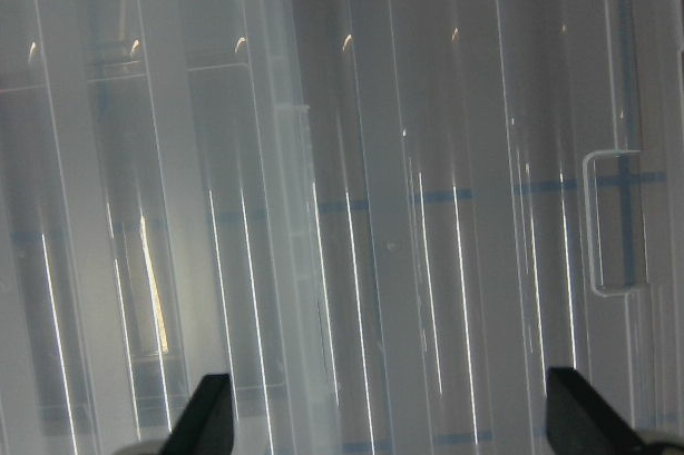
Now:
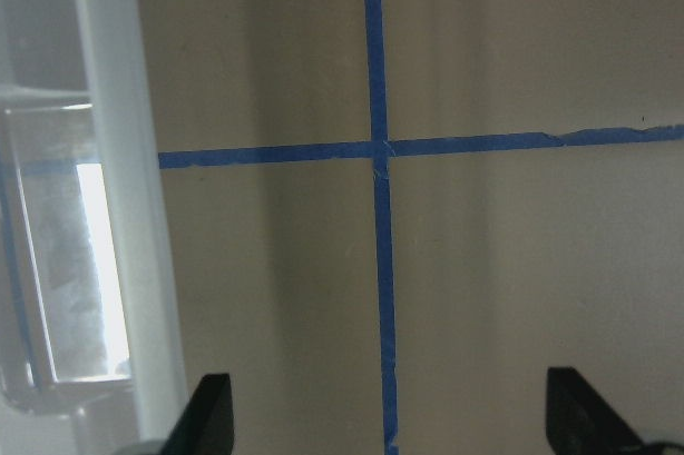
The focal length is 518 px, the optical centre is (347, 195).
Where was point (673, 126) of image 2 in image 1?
out of view
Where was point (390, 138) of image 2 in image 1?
[631, 173]
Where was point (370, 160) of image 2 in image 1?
[618, 188]
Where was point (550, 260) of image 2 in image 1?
out of view
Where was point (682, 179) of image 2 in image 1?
out of view
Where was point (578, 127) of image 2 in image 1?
out of view
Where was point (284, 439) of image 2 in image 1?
hidden
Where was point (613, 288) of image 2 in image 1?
out of view
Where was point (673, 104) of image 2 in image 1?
out of view
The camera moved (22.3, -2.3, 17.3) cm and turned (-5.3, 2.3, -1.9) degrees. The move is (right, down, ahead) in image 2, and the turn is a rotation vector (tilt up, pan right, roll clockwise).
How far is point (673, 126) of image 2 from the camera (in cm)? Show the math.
Match in image 1: out of view, so can't triangulate
Depth by eye ≈ 32.5 cm
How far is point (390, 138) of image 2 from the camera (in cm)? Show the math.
Match in image 1: (631, 173)
Lens distortion: small
Without the rotation = (631, 173) rotated by (5.3, -2.3, 1.9) degrees = (608, 135)
Parallax in x = 608 − 390 = 218 px
Pixels from centre = 608 − 347 = 261 px
Depth = (focal length × move right − pixels from centre × move ahead) ÷ parallax = (518 × 22.3 − 261 × 17.3) ÷ 218 = (11551.4 − 4515.3) ÷ 218 = 7036.1 ÷ 218 = 32.3 cm
